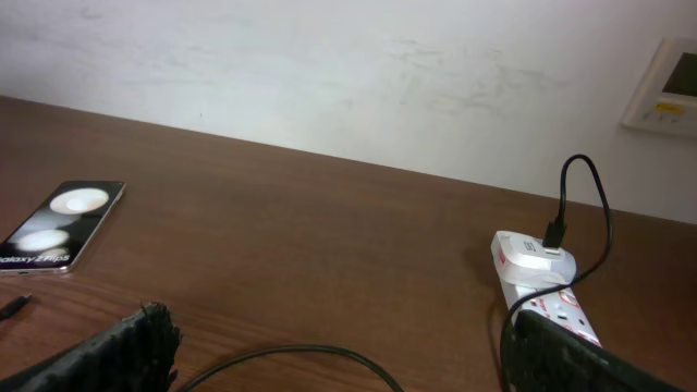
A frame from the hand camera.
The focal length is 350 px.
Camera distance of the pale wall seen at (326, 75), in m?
Roughly 0.572 m.
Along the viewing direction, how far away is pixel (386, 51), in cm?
Roughly 54.0 cm.
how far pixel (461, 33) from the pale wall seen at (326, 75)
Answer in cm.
Roughly 21.3 cm.
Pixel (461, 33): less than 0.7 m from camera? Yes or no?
Yes.
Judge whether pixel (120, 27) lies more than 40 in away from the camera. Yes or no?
No.
